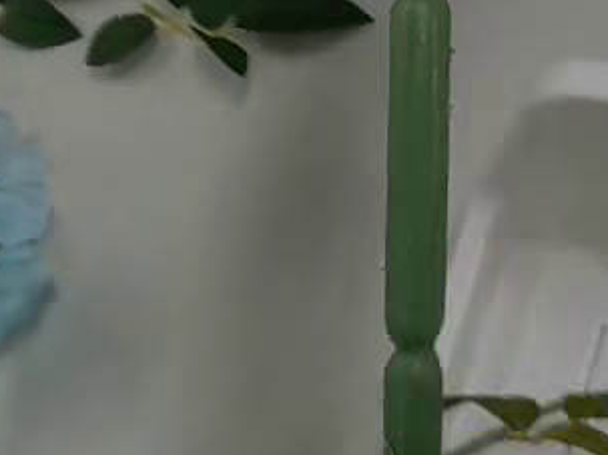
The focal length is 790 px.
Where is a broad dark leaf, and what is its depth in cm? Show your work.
Location: (277, 7)
Edges: (239, 7), (358, 7)
Apparent span = 358 - 239 = 119 px
True span ~ 6.6 cm
Depth = focal length * true span / apparent span = 790 * 6.6 / 119 = 43.8 cm
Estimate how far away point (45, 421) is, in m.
0.396
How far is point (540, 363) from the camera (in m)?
0.351
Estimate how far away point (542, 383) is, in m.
0.349
